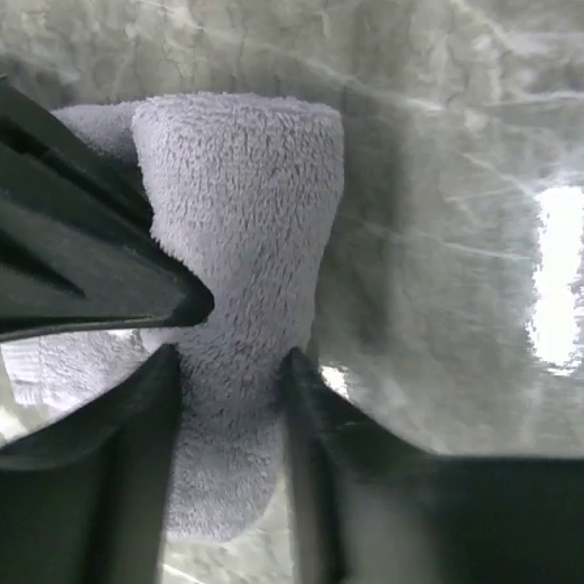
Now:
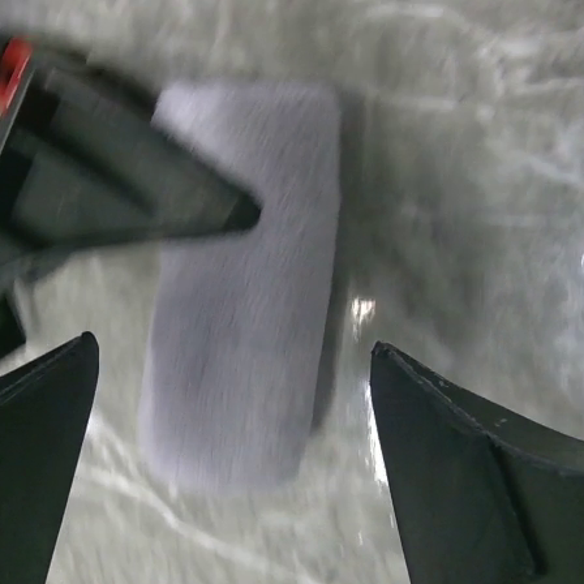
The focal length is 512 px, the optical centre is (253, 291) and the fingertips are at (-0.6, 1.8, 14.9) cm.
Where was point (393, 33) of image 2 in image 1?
[373, 4]
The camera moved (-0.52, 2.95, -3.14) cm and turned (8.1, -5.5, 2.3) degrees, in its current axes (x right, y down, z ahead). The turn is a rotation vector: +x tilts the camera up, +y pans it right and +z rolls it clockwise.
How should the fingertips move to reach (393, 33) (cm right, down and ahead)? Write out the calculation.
In image 1: (373, 4)
Lens distortion: small
Corrected for the turn = (373, 4) rotated by (-8.1, 5.5, -2.3) degrees = (406, 82)
Parallax in y = 82 - 33 = 49 px
Pixels from centre = 82 - 291 = -209 px
Depth = (focal length * move down - pixels from centre * move ahead) / parallax = (512 * 2.95 - (-209) * (-3.14)) / 49 = (1510.4 - 656.26) / 49 = 854.14 / 49 = 17.4 cm
Right of the camera = (x - centre x) * depth / focal length = (393 - 253) * 17.4 / 512 = 4.8 cm
Down from the camera = (y - centre y) * depth / focal length = (33 - 291) * 17.4 / 512 = -8.8 cm
From the fingertips = (right, down, depth) - fingertips = (4.8, -8.8, 17.4) - (-0.6, 1.8, 14.9) = (5.4, -10.6, 2.5) cm
Between the fingers? no
